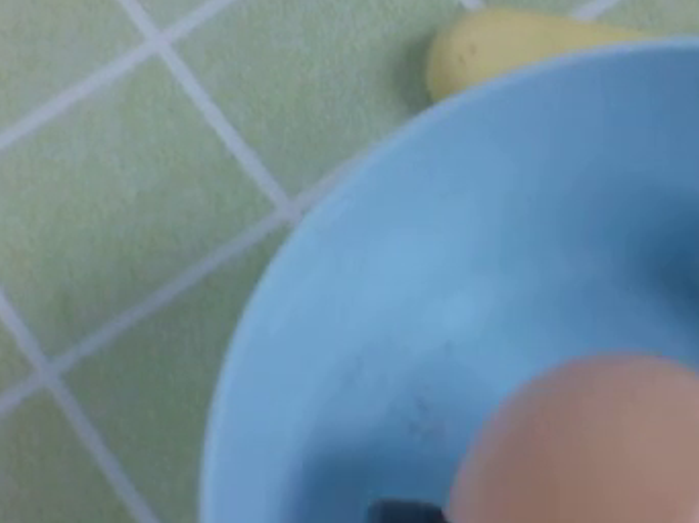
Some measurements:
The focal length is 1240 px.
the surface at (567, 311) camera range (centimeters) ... 21.2
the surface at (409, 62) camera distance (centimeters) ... 24.2
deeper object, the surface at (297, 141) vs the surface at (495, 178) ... surface at (297, 141)
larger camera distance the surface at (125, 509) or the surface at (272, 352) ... surface at (125, 509)
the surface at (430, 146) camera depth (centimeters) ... 18.0
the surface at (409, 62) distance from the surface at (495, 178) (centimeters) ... 5.7
